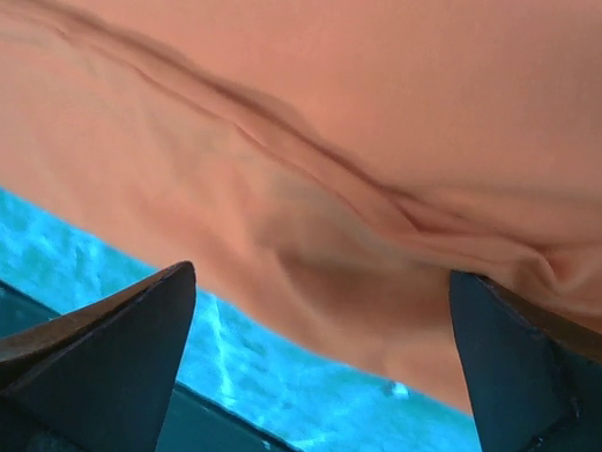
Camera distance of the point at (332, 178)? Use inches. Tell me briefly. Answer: Depth: 5.9 inches.
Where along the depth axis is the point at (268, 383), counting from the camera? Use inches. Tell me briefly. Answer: Estimated at 8.5 inches.
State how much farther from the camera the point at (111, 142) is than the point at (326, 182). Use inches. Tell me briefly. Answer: Estimated 1.5 inches.
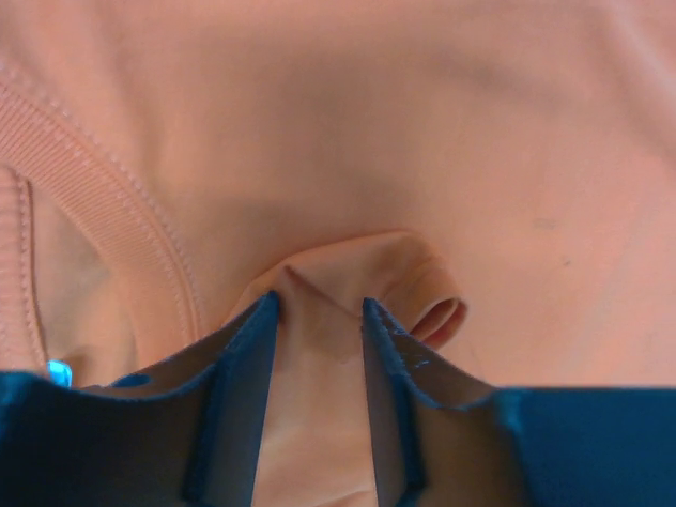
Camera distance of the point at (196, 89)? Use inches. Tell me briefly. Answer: Depth: 5.0 inches.
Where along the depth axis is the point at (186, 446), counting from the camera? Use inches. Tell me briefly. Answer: Estimated at 2.5 inches.
